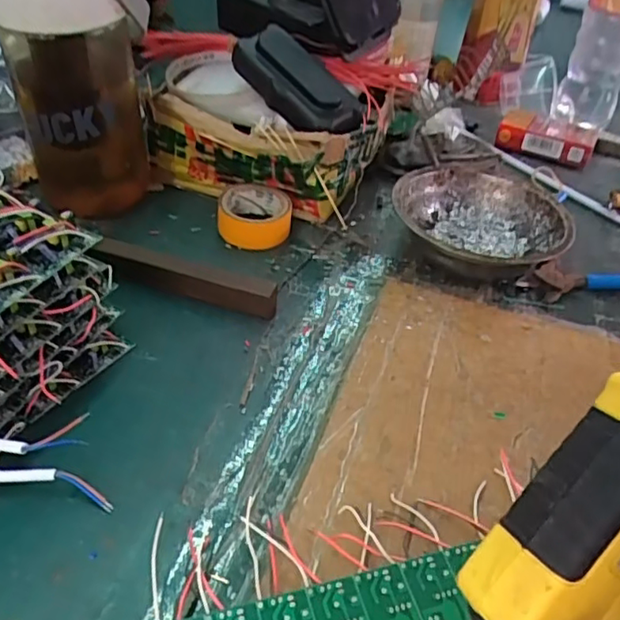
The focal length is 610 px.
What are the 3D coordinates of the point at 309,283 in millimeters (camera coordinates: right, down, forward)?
(0, -18, 427)

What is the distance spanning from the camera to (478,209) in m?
0.502

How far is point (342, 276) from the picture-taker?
0.433 metres

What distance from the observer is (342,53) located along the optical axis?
491 millimetres

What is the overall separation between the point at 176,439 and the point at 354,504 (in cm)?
9.8

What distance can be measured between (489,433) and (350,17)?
33.1 cm

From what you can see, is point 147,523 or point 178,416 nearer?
point 147,523

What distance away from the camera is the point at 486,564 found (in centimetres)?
16.7

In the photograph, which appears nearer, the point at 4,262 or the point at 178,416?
the point at 4,262

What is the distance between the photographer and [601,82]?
2.045ft

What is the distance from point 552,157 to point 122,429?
1.603ft

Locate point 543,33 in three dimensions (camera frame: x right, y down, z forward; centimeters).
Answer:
(41.9, -49.5, 109.9)

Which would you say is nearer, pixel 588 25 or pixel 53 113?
pixel 53 113

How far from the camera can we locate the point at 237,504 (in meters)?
0.292

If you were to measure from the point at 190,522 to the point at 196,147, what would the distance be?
11.50 inches

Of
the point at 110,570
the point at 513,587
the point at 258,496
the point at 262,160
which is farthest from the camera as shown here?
the point at 262,160

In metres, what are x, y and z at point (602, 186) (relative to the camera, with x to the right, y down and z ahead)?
(0.276, -0.116, 0.576)

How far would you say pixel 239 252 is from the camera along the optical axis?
17.64 inches

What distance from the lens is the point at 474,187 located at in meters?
0.498

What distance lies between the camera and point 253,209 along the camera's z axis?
0.481 metres

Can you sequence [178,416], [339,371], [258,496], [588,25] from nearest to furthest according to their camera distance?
[258,496]
[178,416]
[339,371]
[588,25]

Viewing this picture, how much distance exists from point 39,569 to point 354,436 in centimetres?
15.9

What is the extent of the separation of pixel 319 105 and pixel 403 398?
229 millimetres
